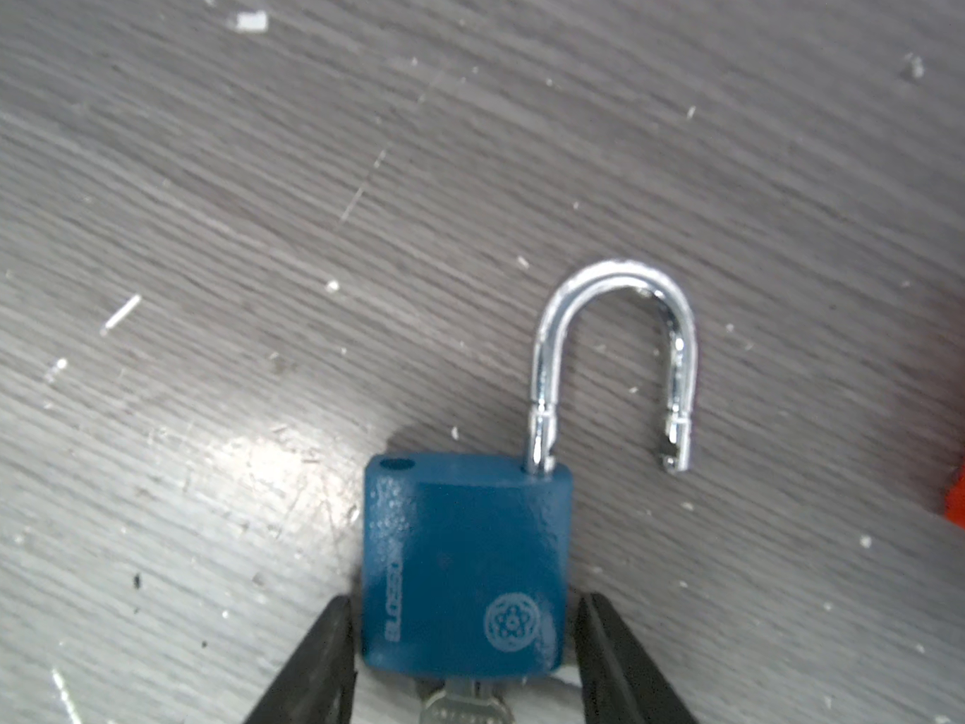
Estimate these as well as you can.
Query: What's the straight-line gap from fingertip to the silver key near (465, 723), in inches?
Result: Looks like 0.7 in.
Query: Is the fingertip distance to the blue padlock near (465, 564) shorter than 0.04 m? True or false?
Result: true
